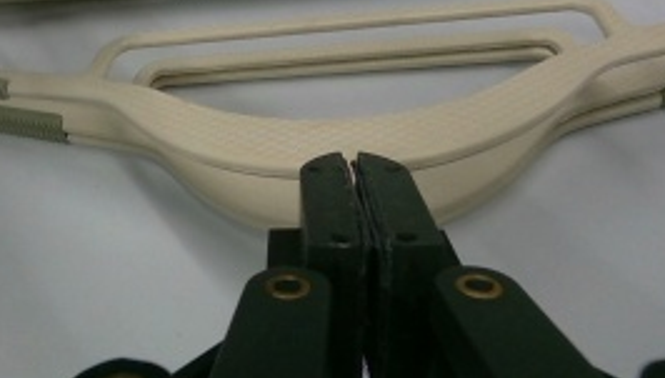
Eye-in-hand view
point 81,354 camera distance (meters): 0.16
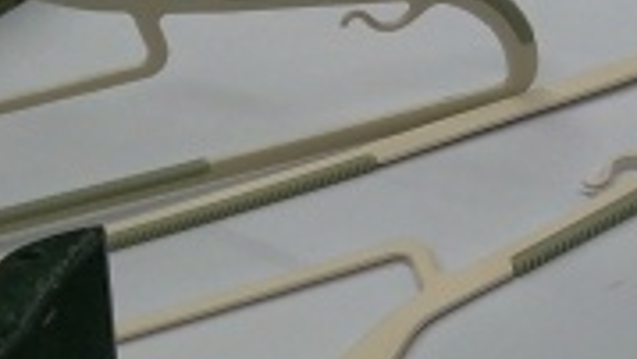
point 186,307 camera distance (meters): 0.26
